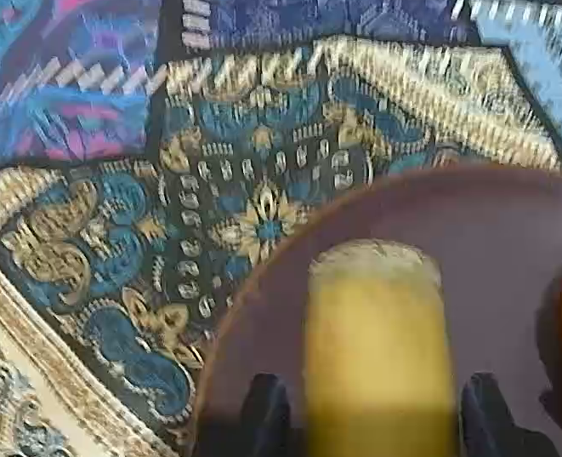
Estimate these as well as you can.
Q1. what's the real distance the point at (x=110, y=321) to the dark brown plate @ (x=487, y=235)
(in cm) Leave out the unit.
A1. 11.9

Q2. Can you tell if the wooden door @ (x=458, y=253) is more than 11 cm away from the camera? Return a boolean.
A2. Can't see any wooden door

